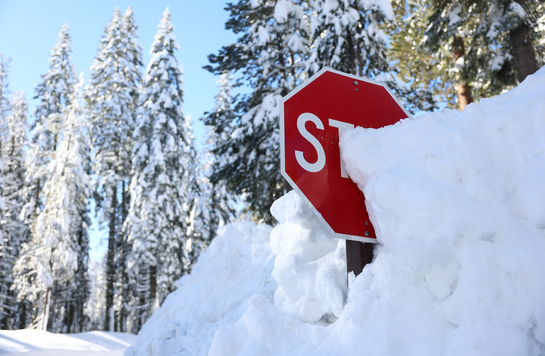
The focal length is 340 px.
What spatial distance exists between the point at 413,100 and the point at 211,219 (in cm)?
1577

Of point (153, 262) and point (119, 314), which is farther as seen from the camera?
point (119, 314)

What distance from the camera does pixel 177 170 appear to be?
20875 mm

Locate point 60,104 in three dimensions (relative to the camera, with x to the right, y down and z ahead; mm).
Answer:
(-15303, -5268, 24828)

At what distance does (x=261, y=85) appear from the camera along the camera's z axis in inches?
471

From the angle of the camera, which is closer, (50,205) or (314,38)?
(314,38)

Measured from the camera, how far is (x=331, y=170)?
226 cm

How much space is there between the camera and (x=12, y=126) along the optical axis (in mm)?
26719

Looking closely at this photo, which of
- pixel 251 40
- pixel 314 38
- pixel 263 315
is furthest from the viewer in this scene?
pixel 251 40

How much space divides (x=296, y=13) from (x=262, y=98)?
10.8 feet

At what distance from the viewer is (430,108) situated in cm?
975

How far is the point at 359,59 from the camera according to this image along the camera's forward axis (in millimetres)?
9773

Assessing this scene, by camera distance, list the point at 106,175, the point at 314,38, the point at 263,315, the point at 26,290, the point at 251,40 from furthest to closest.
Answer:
the point at 106,175 > the point at 26,290 > the point at 251,40 > the point at 314,38 > the point at 263,315

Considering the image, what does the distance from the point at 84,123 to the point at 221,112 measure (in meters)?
11.8

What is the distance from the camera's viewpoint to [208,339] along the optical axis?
6.10 meters

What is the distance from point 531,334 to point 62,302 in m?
25.6

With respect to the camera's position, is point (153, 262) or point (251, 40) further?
point (153, 262)

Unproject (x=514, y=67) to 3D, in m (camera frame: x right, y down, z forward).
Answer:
(6.75, -3.09, 9.62)

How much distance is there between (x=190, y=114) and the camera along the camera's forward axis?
99.4 feet

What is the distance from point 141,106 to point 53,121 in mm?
6193

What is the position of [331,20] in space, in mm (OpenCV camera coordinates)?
(1656, -4449, 9734)

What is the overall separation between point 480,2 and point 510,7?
1.92 meters

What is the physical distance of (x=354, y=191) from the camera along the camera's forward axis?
7.56ft
